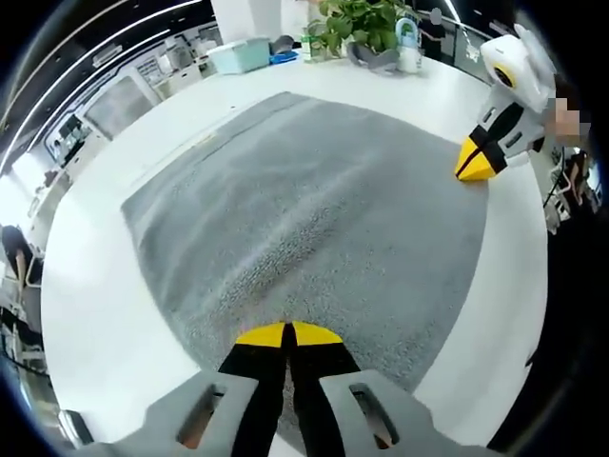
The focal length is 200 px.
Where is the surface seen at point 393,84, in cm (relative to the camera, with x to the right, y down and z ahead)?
(23.1, -34.7, 33.9)

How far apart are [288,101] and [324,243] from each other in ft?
0.919

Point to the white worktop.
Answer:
[105, 314]

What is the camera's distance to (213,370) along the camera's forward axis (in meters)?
0.104

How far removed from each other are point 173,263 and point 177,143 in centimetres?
25.2

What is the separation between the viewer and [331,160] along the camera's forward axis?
0.629 ft

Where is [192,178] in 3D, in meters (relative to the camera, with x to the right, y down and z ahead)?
(-0.122, -0.063, 0.211)

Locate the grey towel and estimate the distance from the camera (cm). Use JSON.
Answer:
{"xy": [304, 219], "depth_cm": 15.6}

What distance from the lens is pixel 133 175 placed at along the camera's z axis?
26.6 cm

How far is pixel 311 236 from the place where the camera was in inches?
5.79

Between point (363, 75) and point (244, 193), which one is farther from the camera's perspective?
point (363, 75)

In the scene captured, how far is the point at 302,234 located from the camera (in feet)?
0.487

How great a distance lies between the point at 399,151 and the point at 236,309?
8.60 inches

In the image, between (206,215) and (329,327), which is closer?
(329,327)

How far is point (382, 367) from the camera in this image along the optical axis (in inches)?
3.66

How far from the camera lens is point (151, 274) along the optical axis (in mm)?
148

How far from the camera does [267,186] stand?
0.182 m

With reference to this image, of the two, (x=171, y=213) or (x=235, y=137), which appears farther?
(x=235, y=137)

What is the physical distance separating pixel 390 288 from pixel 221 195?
0.544 feet
